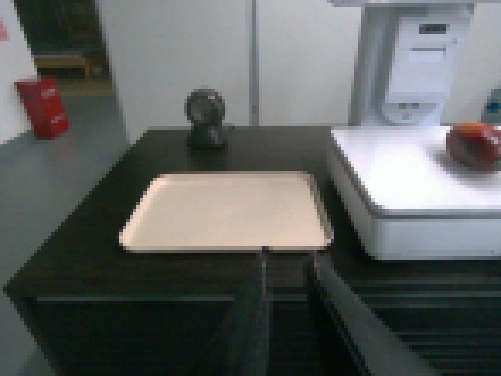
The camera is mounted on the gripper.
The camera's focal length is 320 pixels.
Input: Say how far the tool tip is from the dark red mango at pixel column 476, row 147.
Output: 41.2 cm
